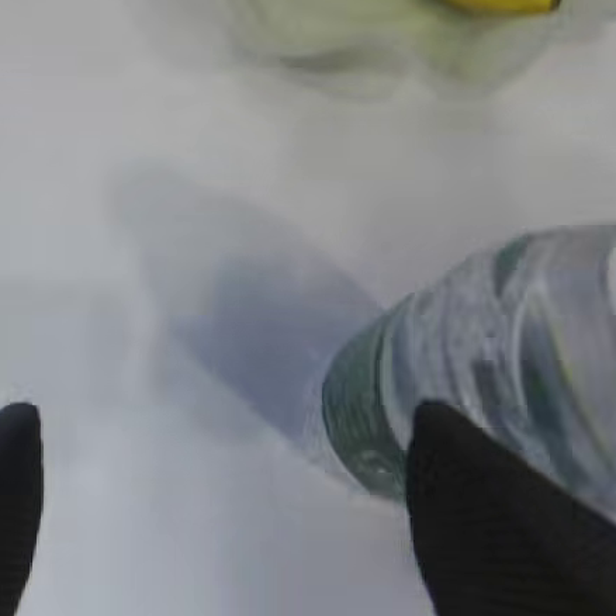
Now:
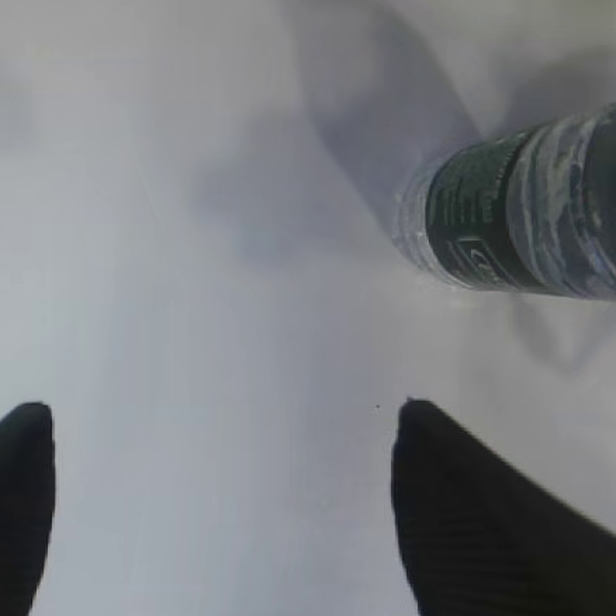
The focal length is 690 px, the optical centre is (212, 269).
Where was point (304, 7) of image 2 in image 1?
[149, 220]
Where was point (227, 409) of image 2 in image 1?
out of view
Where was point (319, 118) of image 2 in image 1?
[189, 335]
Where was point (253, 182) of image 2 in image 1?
[121, 427]
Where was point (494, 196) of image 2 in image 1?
[370, 394]
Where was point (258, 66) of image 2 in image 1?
[105, 292]
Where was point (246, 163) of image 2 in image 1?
[109, 406]
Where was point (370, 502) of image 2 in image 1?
out of view
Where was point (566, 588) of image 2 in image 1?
on the gripper
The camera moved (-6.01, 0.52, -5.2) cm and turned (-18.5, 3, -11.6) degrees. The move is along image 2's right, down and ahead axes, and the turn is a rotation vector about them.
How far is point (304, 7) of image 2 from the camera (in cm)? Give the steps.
In image 1: (149, 220)
Lens distortion: small
Without the rotation = (149, 220) rotated by (18.5, -3, 11.6) degrees = (142, -34)
Disparity in x = 142 - 304 = -162 px
Pixels from centre = 142 - 212 = -70 px
Depth = (focal length * move right - pixels from centre * move ahead) / disparity = (690 * (-6.01) - (-70) * (-5.2)) / (-162) = (-4146.9 - 364) / (-162) = -4510.9 / (-162) = 27.8 cm
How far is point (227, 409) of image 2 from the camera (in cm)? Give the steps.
In image 1: out of view, so can't triangulate
Depth: about 27.7 cm
